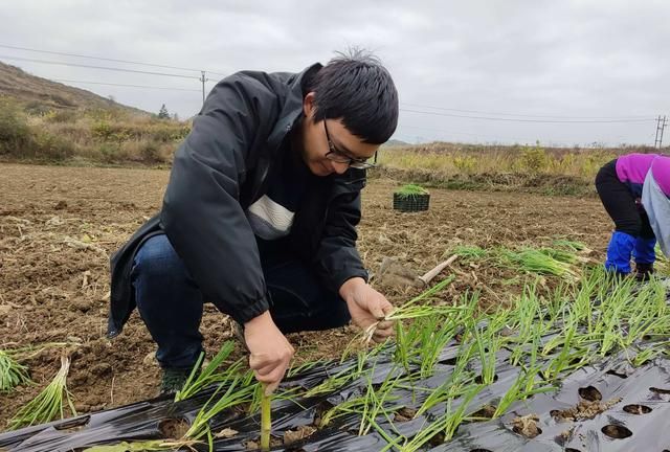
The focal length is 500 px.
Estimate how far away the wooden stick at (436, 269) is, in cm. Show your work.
Edge pixels: (421, 282), (458, 256)
True span: about 32.2 cm
Span in the image = sqrt((458 - 421)^2 + (282 - 256)^2) = 45 px
Distance = focal length * true span / span in the image = 500 * 32.2 / 45 = 357.8 cm
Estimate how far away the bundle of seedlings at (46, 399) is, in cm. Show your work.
Edge pixels: (70, 358), (11, 429)
True span: about 30.0 cm
Span in the image = sqrt((70 - 11)^2 + (429 - 358)^2) = 92 px
Distance = focal length * true span / span in the image = 500 * 30.0 / 92 = 163.0 cm
